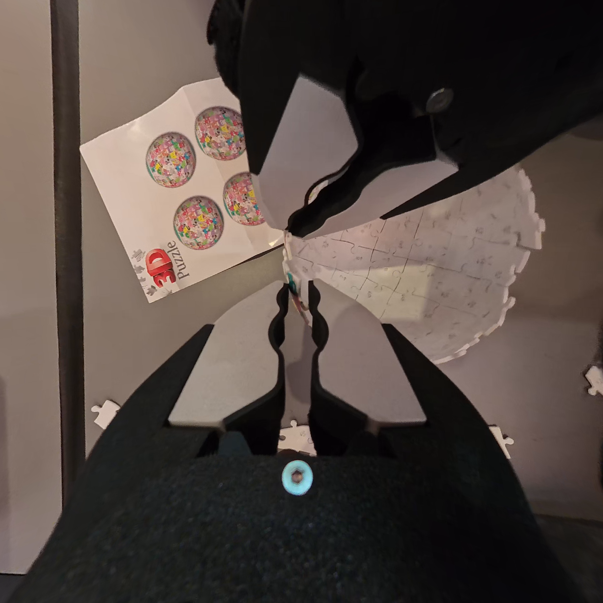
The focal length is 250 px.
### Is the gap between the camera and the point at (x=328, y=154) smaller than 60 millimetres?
Nope

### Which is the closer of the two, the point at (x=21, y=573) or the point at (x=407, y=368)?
The point at (x=407, y=368)

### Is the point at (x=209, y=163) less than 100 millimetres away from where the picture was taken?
Nope

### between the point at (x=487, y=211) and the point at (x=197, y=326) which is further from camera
The point at (x=197, y=326)

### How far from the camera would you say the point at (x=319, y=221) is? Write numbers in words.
One hundred twenty-four millimetres

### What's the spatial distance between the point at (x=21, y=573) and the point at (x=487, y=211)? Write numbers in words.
Four hundred ninety-one millimetres

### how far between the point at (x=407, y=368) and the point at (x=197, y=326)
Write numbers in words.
One hundred ninety-three millimetres

